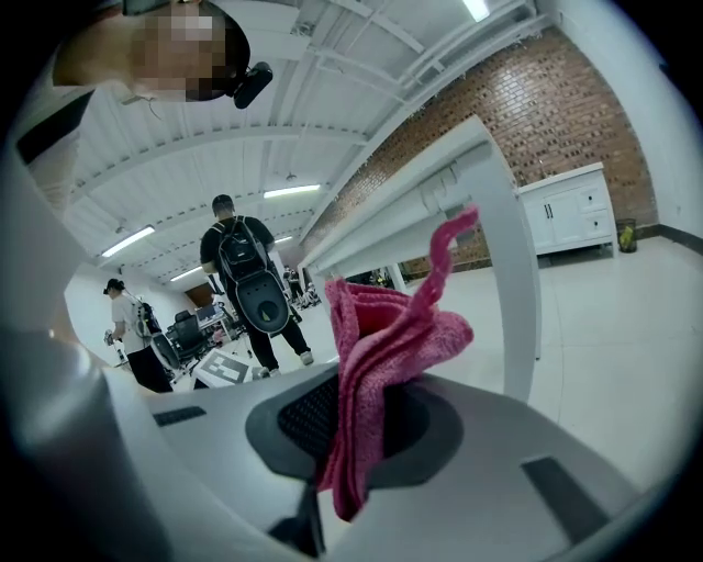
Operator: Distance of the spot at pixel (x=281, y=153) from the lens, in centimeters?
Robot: Roughly 225.3 cm from the viewpoint.
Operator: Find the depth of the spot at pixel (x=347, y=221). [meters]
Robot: I'd estimate 0.364 m.
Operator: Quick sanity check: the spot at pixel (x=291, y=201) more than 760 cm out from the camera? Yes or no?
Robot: no
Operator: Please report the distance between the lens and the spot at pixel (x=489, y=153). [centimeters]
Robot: Close to 12.9 cm.
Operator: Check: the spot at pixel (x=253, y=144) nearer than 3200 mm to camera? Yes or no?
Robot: yes
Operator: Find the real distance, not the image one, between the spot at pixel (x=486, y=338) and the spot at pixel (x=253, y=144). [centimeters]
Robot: Somewhere around 341.4 cm.
